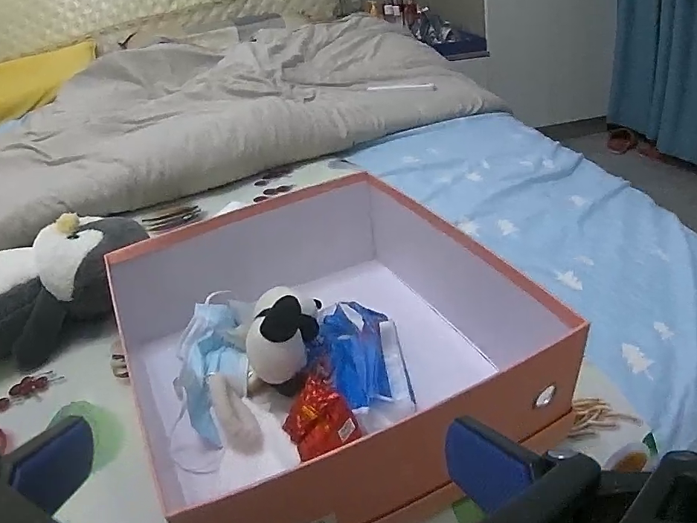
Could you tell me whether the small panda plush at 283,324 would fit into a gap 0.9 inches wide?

No.

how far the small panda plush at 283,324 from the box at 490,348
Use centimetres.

19.7

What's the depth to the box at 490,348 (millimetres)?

483

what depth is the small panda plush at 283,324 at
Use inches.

18.0

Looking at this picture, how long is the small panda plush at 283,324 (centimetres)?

8.5

